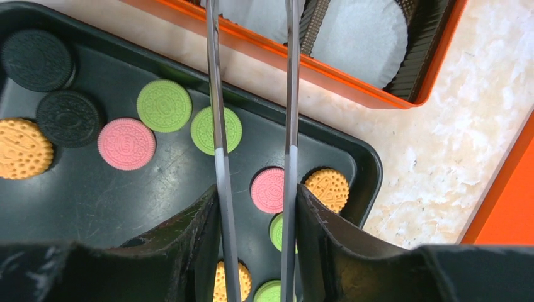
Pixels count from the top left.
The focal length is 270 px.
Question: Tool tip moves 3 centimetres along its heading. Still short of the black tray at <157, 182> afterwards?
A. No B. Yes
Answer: B.

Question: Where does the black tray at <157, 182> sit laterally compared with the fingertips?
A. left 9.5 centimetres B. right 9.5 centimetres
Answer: A.

